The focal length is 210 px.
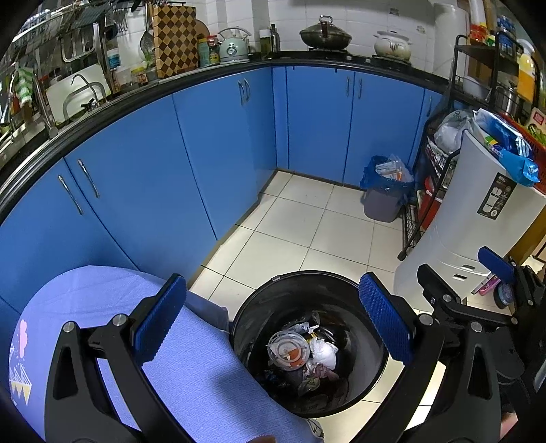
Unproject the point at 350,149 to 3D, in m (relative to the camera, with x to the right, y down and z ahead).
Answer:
(0.452, -0.404, 1.100)

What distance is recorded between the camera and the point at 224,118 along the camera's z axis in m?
0.751

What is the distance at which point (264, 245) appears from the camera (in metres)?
1.019

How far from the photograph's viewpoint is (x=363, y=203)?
1.189 m

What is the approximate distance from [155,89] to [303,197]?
99.3 centimetres

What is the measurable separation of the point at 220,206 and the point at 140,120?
53.7cm

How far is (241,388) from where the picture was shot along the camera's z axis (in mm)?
146

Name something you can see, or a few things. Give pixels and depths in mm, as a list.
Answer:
- black bin (253, 306): 291 mm

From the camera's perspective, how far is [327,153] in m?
1.194

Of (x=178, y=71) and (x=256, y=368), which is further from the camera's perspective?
(x=178, y=71)

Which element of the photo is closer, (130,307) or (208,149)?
(130,307)

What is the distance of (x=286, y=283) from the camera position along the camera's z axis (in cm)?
31.2

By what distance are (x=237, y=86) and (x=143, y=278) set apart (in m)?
0.801

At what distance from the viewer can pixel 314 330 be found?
0.427 meters

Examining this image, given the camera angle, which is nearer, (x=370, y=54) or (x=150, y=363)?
(x=150, y=363)

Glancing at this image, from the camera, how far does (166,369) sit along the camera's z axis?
15.5 cm

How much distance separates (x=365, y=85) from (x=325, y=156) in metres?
0.511

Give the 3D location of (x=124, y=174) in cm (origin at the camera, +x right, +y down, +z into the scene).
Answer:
(-39.4, -11.9, 45.1)
